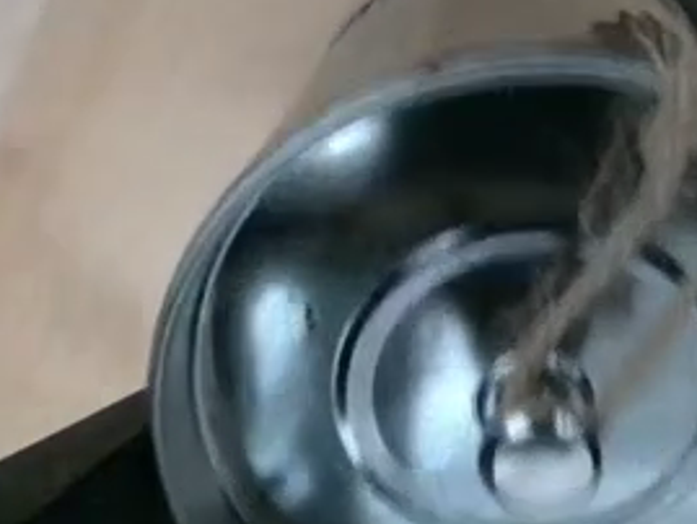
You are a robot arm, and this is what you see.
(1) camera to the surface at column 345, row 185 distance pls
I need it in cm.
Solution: 8.0 centimeters
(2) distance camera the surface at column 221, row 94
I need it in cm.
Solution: 16.3 centimeters
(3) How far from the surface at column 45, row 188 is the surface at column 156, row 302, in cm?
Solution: 3.2 centimeters
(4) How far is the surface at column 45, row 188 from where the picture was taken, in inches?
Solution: 7.0 inches
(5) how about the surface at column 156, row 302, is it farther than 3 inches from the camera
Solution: yes
